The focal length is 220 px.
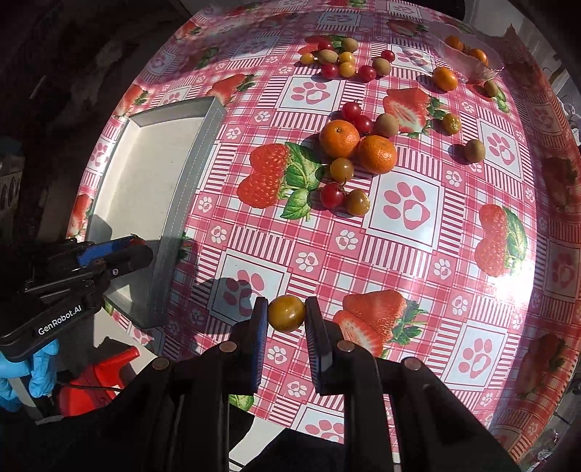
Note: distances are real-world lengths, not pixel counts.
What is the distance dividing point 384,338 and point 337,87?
0.945 feet

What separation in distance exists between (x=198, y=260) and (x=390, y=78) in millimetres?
334

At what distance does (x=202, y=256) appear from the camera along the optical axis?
9.34 inches

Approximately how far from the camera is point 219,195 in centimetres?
24.0

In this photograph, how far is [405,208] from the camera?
7.31 inches

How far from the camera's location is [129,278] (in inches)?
10.37

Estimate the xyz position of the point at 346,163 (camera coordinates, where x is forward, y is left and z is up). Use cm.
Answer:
(18.9, -5.7, 7.6)

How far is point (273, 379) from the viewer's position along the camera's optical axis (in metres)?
0.197

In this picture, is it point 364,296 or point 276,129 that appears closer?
point 364,296

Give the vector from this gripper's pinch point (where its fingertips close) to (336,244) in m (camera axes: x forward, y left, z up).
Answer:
(0.072, -0.046, 0.040)

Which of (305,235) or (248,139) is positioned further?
(248,139)

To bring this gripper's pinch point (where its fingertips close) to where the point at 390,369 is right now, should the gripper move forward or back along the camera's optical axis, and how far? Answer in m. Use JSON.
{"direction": "back", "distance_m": 0.061}

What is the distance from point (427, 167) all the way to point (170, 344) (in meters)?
0.358

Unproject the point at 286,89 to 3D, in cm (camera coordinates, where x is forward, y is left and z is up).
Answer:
(23.9, -0.2, 20.7)

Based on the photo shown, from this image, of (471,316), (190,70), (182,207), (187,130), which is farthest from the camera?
(190,70)

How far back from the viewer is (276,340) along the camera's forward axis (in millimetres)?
203

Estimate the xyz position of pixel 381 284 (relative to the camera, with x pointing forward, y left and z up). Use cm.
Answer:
(18.5, -8.6, -3.3)

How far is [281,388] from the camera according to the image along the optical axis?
19.4 centimetres

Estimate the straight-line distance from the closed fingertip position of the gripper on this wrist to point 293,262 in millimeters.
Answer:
83

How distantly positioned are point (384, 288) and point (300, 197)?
4.61 inches

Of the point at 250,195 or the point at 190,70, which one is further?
the point at 190,70

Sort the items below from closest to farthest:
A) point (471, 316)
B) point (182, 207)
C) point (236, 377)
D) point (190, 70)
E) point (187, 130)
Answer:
point (236, 377), point (471, 316), point (182, 207), point (187, 130), point (190, 70)

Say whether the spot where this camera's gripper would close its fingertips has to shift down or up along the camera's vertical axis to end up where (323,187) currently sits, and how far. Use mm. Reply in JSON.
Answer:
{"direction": "up", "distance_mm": 90}

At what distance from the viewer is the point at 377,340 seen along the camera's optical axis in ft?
0.582

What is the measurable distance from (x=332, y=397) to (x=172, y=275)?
0.223 meters

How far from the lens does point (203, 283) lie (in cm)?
23.3

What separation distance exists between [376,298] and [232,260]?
0.481 ft
